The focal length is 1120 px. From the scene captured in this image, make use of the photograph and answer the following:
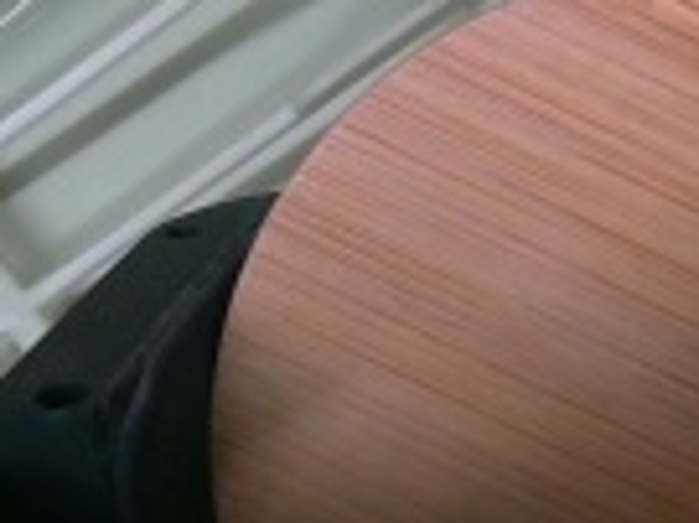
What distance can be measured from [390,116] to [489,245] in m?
0.011

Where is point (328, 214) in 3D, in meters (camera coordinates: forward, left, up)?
(0.076, 0.001, 0.003)

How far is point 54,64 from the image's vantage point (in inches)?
7.56

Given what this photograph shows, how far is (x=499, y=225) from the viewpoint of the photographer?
7.3cm

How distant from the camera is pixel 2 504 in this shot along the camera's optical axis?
73 millimetres

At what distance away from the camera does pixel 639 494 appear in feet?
0.239

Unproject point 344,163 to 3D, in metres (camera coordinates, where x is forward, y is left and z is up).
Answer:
(0.075, 0.000, 0.007)

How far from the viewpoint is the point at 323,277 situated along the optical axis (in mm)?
76

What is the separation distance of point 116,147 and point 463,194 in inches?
5.09

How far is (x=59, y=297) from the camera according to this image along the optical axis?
0.636 ft

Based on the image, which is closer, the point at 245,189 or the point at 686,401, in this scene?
the point at 686,401

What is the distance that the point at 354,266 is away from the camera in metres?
0.076

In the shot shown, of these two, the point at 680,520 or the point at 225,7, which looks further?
the point at 225,7

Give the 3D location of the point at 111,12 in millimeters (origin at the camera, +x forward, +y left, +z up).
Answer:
(189, 38, 40)

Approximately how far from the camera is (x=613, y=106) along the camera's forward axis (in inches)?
2.78

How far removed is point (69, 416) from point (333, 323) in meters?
0.017

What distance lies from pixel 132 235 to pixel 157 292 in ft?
0.349

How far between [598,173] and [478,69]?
0.010 metres

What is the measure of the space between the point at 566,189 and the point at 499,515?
2.2 centimetres

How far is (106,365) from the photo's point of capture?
0.248 ft
